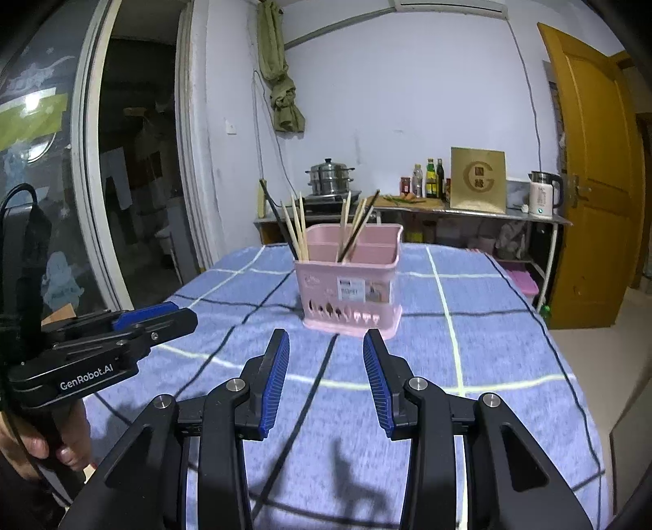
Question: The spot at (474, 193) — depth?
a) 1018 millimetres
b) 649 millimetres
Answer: a)

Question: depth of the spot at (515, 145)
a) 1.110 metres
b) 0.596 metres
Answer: a)

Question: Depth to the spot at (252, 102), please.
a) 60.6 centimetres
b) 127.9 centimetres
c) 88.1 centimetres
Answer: b)

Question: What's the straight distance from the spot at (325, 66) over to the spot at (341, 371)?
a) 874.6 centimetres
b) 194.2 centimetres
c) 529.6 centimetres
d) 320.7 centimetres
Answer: b)

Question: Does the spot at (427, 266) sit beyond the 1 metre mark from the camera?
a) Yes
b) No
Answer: b)

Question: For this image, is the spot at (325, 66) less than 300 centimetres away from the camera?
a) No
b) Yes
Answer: b)

